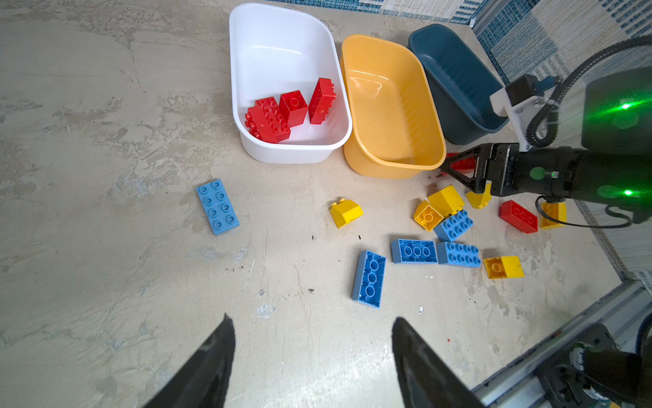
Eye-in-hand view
Suppose the blue brick at (214, 197) and the yellow brick at (345, 211) switched positions. On which side of the yellow brick at (345, 211) would the blue brick at (214, 197) then be, left or right?
right
After rotating the frame by 180°, which direction from the blue brick at (214, 197), left or right, would you look to find the yellow brick at (345, 211)?
left
